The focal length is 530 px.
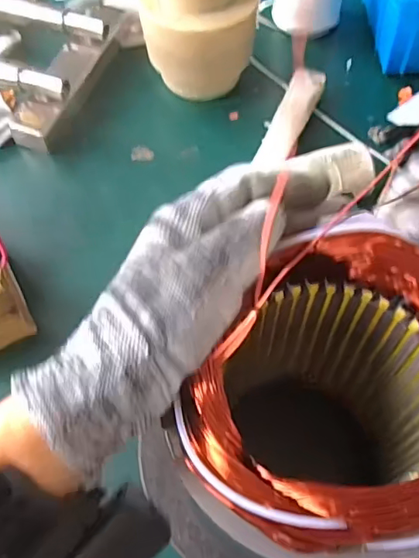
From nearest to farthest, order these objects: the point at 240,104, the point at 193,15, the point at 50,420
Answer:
the point at 50,420 → the point at 193,15 → the point at 240,104

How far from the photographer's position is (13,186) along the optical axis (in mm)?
499

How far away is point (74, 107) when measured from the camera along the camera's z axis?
55.6 centimetres

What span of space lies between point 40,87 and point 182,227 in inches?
14.54

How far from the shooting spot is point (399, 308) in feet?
0.843

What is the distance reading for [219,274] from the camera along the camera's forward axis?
0.200 metres

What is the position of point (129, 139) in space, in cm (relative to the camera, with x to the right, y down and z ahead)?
(-8.0, -13.9, 55.3)

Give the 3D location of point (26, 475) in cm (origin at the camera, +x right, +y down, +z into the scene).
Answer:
(-6.5, 7.1, 18.6)

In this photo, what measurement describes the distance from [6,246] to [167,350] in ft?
1.017

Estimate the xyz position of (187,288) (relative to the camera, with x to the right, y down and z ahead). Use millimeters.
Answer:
(-8, 4, 195)

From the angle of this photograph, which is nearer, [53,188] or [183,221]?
[183,221]

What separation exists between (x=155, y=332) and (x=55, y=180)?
0.364 m

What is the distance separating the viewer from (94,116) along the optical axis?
1.904 ft

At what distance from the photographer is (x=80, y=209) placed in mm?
500

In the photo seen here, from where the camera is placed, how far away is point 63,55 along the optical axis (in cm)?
57.2

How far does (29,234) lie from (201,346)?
32.0 cm

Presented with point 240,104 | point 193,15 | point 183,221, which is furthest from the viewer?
point 240,104

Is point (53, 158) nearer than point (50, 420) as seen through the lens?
No

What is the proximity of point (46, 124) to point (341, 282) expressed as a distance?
0.361 m

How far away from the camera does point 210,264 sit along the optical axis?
0.655 ft

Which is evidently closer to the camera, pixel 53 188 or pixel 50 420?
pixel 50 420

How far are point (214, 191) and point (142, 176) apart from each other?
30.5 cm

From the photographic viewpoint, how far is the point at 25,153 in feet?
1.752
